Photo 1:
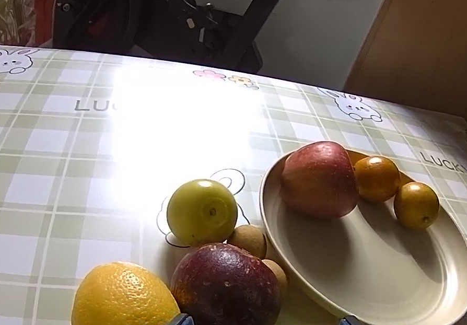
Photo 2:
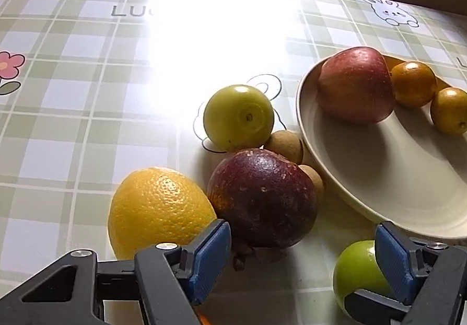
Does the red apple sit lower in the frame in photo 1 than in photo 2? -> yes
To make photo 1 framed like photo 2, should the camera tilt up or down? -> down
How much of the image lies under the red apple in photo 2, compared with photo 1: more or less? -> more
